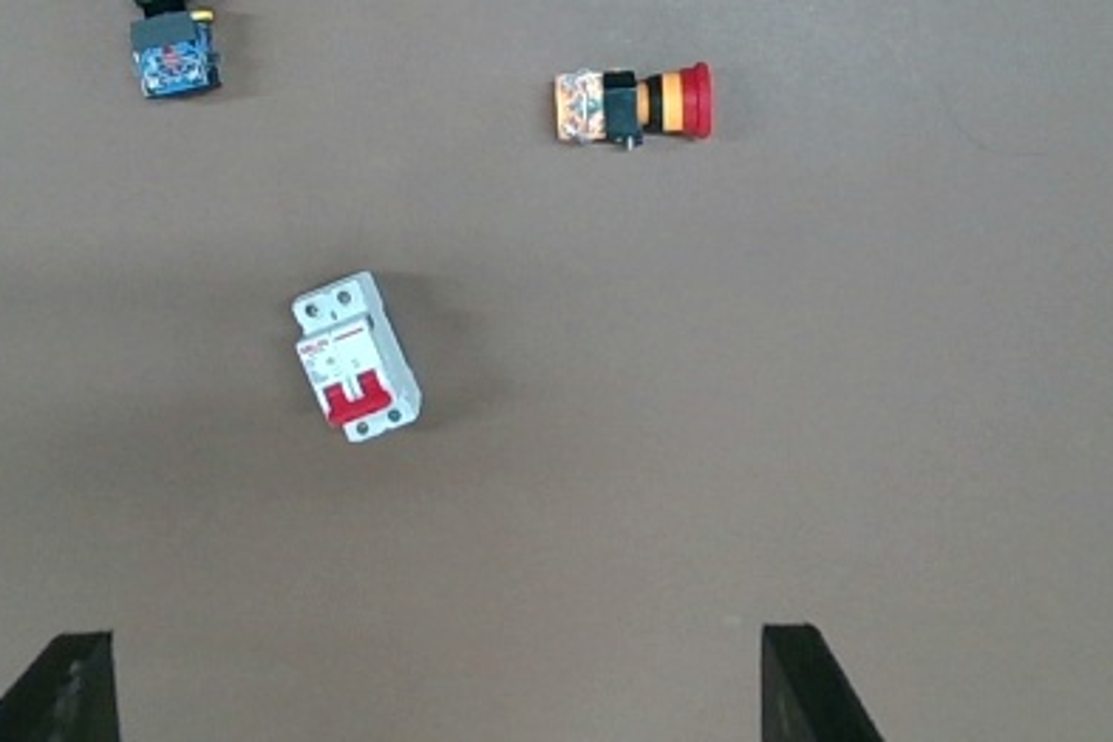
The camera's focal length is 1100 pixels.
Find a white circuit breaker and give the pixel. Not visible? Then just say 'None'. (355, 358)
